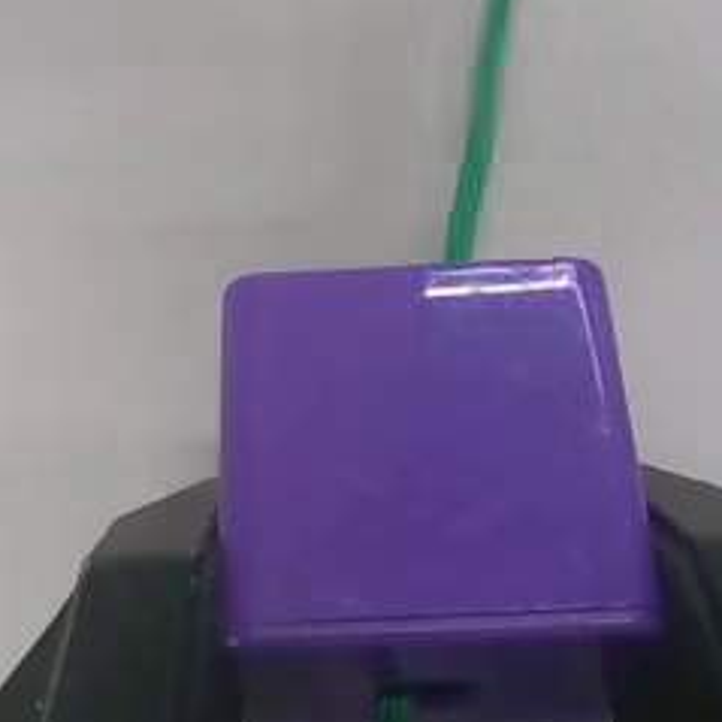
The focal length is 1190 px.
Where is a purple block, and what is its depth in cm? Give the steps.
Pixel: (436, 475)
Opposite edges: (220, 512), (643, 494)
Span in pixels = √((643 - 220)² + (512 - 494)²) = 423 px
True span ≈ 2.8 cm
Distance from the camera = focal length · true span / span in pixels = 1190 · 2.8 / 423 = 7.9 cm
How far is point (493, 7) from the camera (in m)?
0.13
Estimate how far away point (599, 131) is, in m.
0.12
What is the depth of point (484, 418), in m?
0.08
